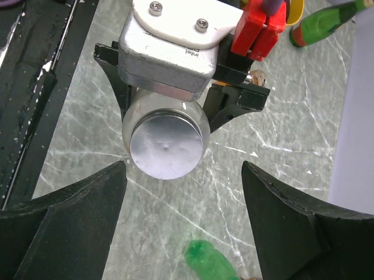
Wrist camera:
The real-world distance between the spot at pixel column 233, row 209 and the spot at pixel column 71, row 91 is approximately 41.5 cm.
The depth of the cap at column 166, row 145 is 16.6 cm.
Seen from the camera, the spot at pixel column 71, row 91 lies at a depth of 39.8 cm.
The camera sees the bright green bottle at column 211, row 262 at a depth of 39.9 cm.
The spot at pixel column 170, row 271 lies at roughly 46.5 cm from the camera.
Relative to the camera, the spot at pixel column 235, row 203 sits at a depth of 53.1 cm.
